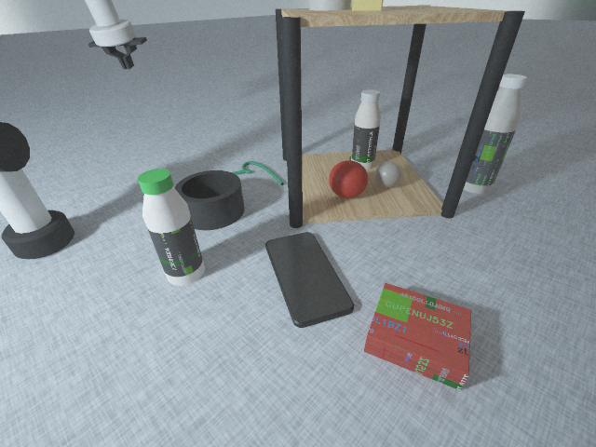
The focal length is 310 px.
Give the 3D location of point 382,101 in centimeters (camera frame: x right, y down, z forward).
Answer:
(26.4, -38.4, 96.6)

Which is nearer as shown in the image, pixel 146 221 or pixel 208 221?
pixel 146 221

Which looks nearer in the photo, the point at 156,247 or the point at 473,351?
the point at 473,351

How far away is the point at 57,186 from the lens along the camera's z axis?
1.842 ft

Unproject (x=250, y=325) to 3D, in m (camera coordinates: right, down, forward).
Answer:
(-0.049, 0.105, 0.318)

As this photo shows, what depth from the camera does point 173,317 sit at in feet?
1.08

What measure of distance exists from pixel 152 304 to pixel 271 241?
0.16 m

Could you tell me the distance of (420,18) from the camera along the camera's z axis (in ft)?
1.03

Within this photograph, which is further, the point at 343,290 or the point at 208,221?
the point at 208,221

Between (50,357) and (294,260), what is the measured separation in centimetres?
26.1

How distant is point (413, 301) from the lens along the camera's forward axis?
1.003ft

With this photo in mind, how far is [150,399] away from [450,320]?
0.27 meters

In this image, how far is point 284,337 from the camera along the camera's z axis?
30.6 cm

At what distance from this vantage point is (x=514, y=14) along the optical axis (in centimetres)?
31.1

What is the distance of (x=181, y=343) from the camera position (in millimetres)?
303

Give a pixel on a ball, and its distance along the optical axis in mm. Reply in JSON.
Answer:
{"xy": [388, 174], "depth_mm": 491}

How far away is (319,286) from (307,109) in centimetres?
69.5

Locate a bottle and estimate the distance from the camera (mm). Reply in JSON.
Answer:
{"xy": [496, 135], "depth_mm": 457}

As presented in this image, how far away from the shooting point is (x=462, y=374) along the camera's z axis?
249 millimetres
